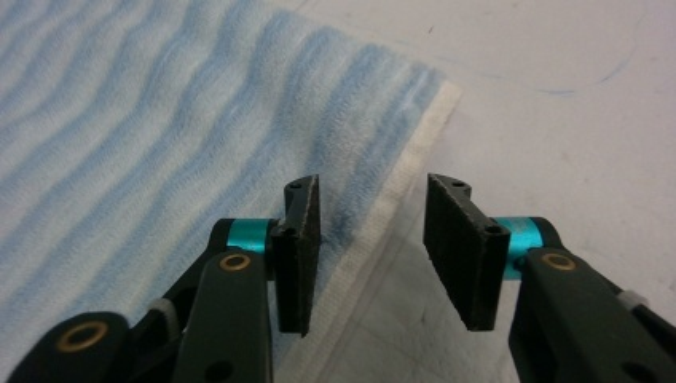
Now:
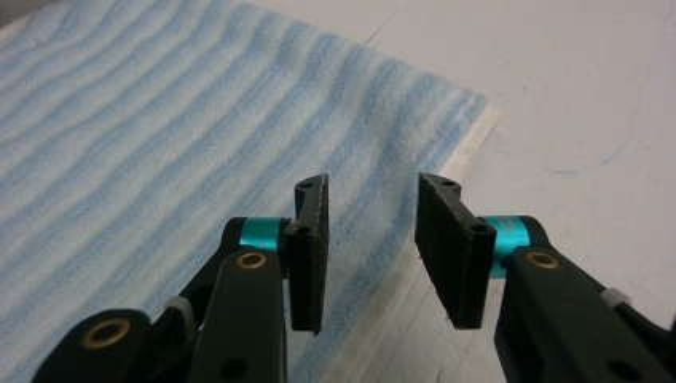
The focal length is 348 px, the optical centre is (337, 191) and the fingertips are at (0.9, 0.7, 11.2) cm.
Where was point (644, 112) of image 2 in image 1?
[652, 20]
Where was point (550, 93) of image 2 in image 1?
[544, 7]
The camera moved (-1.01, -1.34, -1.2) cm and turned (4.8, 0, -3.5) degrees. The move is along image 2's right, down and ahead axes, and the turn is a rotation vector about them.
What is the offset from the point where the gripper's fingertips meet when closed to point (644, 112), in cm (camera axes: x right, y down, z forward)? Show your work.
Match in image 1: (652, 20)
Lens distortion: small
Without the rotation = (652, 20) rotated by (-4.8, 0, 3.5) degrees = (650, 73)
Disparity in y = 73 - 112 = -39 px
Pixels from centre = 73 - 191 = -118 px
Depth = (focal length · move down - pixels from centre · move ahead) / disparity = (348 · (-1.34) - (-118) · (-1.2)) / (-39) = (-466.32 - 141.6) / (-39) = -607.92 / (-39) = 15.6 cm
Right of the camera = (x - centre x) · depth / focal length = (644 - 337) · 15.6 / 348 = 13.8 cm
Down from the camera = (y - centre y) · depth / focal length = (112 - 191) · 15.6 / 348 = -3.5 cm
From the fingertips = (right, down, depth) - fingertips = (13.8, -3.5, 15.6) - (0.9, 0.7, 11.2) = (12.9, -4.2, 4.4) cm
Is that point where the fingertips would close? no
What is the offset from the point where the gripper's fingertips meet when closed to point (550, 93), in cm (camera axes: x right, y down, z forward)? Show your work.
Match in image 1: (544, 7)
Lens distortion: small
Without the rotation = (544, 7) rotated by (-4.8, 0, 3.5) degrees = (546, 55)
Disparity in y = 55 - 93 = -38 px
Pixels from centre = 55 - 191 = -136 px
Depth = (focal length · move down - pixels from centre · move ahead) / disparity = (348 · (-1.34) - (-136) · (-1.2)) / (-38) = (-466.32 - 163.2) / (-38) = -629.52 / (-38) = 16.6 cm
Right of the camera = (x - centre x) · depth / focal length = (550 - 337) · 16.6 / 348 = 10.2 cm
Down from the camera = (y - centre y) · depth / focal length = (93 - 191) · 16.6 / 348 = -4.7 cm
From the fingertips = (right, down, depth) - fingertips = (10.2, -4.7, 16.6) - (0.9, 0.7, 11.2) = (9.3, -5.4, 5.4) cm
Is that point where the fingertips would close? no
